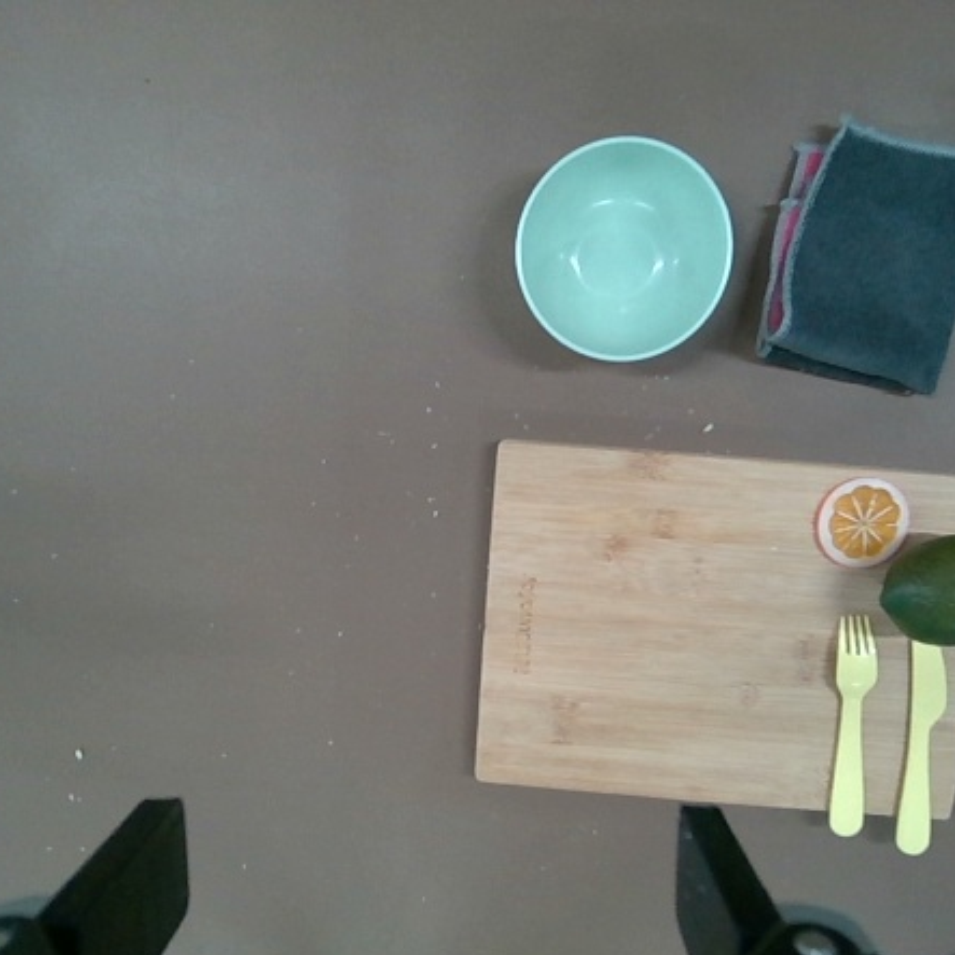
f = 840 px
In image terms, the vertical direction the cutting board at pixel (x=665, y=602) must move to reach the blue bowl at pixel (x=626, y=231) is up.
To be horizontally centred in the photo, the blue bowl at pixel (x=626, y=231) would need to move left.
